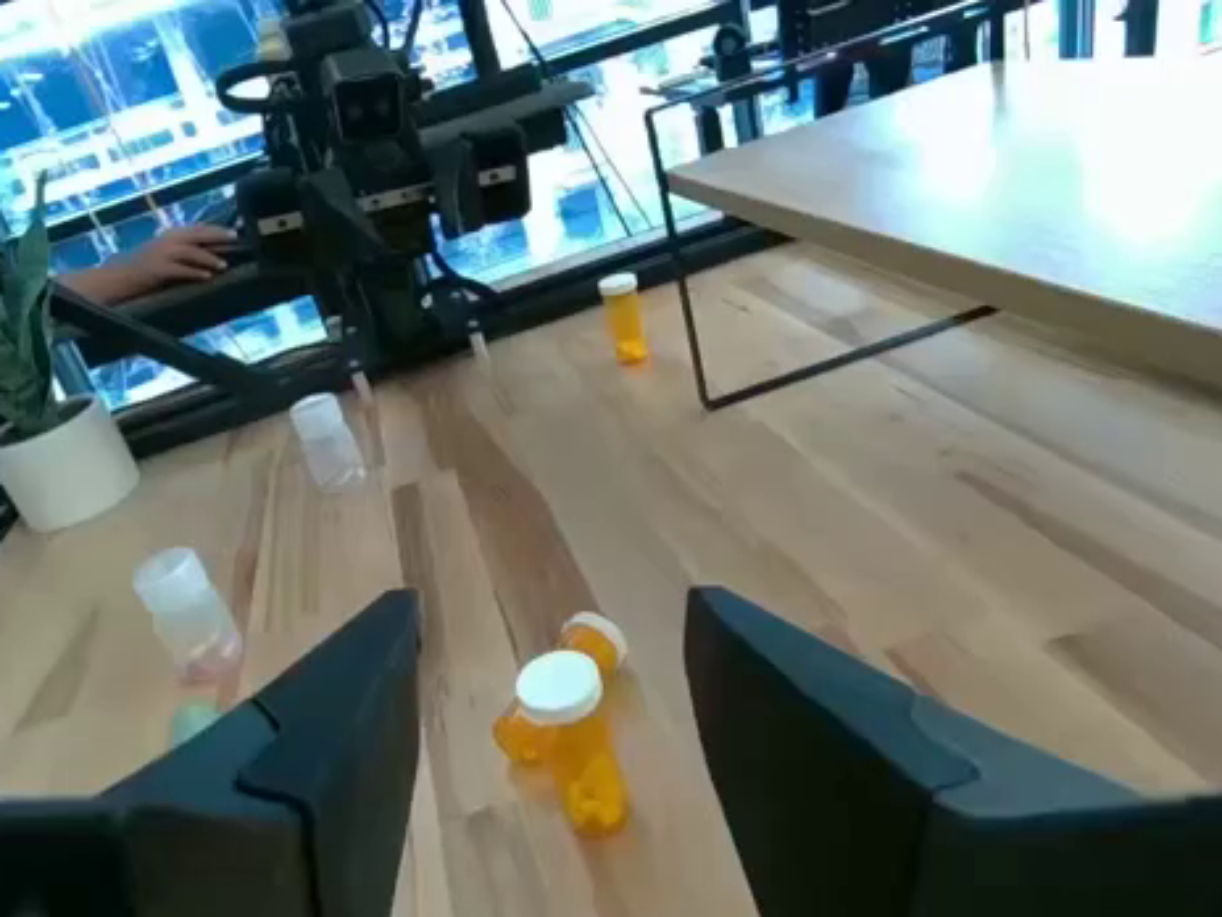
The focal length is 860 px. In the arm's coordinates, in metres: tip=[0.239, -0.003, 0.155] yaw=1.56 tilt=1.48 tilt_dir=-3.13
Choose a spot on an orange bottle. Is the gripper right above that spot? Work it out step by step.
Orange bottle: at (559, 686)
Where the gripper would land: below the picture
Gap right in the picture ≈ -0.018 m
Gap up in the picture ≈ 0.121 m
Picture right, in the arm's axes = (cos(yaw), sin(yaw)) = (cos(1.56), sin(1.56)) = (0.011, 1.000)
Picture up, in the arm's axes = (-sin(yaw), cos(yaw)) = (-1.000, 0.011)
Move = gap right * picture right + gap up * picture up = -0.018 * (0.011, 1.000) + 0.121 * (-1.000, 0.011) = (-0.121, -0.017) m
Target = tip + move = (0.239, -0.003) + (-0.121, -0.017) = (0.118, -0.020) m
Length of the move = sqrt((-0.121)^2 + (-0.017)^2) = 0.122 m
Lined up (within 0.02 m)? 0.122 >= 0.02, so no
